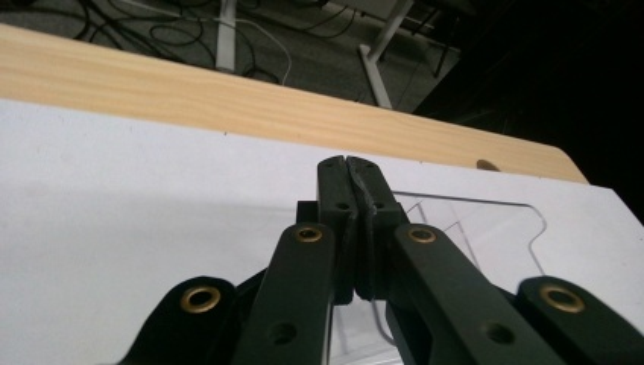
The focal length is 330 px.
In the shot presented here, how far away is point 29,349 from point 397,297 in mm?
169

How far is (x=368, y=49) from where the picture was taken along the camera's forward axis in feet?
5.847

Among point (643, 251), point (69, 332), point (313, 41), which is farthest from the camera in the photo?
point (313, 41)

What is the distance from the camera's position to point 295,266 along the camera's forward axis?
65 mm

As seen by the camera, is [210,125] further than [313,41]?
No

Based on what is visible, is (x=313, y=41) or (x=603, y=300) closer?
(x=603, y=300)

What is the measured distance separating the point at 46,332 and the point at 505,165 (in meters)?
0.494

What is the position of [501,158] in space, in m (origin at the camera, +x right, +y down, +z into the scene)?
(0.254, -0.032, 0.457)

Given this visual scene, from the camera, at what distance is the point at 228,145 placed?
0.256 m

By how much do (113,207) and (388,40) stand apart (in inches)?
65.12

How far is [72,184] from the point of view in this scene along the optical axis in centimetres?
19.2

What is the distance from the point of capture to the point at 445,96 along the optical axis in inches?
52.69

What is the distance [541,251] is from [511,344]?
0.351 metres

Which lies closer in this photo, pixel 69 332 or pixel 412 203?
pixel 69 332

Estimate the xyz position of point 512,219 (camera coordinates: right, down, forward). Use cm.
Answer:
(20.2, 4.0, 34.3)

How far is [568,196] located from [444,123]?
185 millimetres

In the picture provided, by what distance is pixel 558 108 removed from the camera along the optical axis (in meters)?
1.130

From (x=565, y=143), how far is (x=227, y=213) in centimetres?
122.2

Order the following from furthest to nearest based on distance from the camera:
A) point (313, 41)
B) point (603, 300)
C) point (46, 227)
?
point (313, 41) > point (603, 300) > point (46, 227)

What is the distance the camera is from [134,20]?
1247mm

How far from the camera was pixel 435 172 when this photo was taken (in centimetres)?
33.3

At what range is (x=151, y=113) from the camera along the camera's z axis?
271mm

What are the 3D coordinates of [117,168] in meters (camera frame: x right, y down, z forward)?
(-0.130, -0.009, 0.209)
